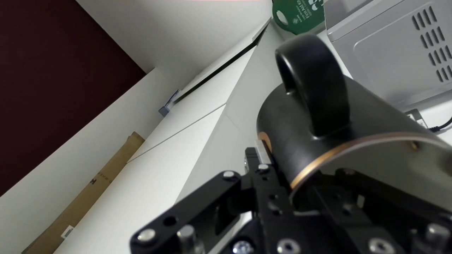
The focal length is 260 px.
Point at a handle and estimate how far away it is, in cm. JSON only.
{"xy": [308, 65], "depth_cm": 11.4}
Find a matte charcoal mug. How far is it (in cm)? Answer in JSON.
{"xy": [330, 128], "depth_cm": 11.8}
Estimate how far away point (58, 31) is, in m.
1.526
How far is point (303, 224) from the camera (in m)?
0.093
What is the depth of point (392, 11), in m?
0.514
